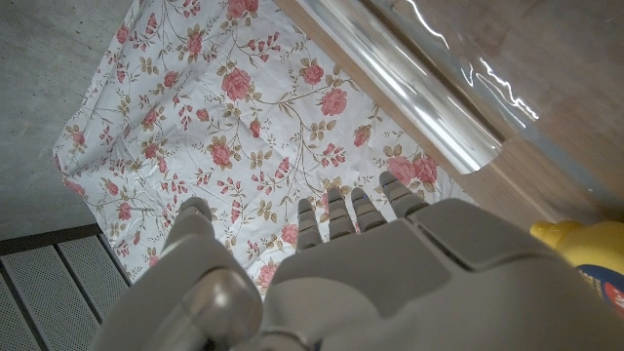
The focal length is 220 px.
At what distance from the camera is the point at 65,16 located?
0.70m

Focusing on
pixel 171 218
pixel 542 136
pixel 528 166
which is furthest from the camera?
pixel 171 218

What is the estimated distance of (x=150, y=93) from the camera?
2.296ft

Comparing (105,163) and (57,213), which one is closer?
(105,163)

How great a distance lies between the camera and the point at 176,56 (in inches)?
26.03

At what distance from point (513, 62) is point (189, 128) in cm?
68.3

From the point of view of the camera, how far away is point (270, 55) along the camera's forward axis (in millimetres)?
559

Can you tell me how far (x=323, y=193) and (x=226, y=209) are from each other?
11.07 inches

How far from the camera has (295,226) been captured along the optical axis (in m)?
0.53

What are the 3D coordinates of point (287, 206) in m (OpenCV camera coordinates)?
(-0.050, 0.058, 0.541)

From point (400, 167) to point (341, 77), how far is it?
23.0 centimetres

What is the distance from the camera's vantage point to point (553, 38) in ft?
0.40

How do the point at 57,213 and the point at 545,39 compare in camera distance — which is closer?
the point at 545,39

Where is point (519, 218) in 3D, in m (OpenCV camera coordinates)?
(0.316, 0.052, 0.324)

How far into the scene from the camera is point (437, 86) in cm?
22.3

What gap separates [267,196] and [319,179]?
0.15m

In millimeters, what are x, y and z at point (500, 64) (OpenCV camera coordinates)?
(142, -79, 160)

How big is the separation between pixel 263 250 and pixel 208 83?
0.45 metres

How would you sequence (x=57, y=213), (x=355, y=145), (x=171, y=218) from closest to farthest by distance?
1. (x=355, y=145)
2. (x=171, y=218)
3. (x=57, y=213)

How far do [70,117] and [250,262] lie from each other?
3.051 ft

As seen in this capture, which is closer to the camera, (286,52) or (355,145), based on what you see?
(355,145)

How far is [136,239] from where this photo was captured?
69.1 centimetres

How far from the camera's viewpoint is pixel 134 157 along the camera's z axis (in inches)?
26.68
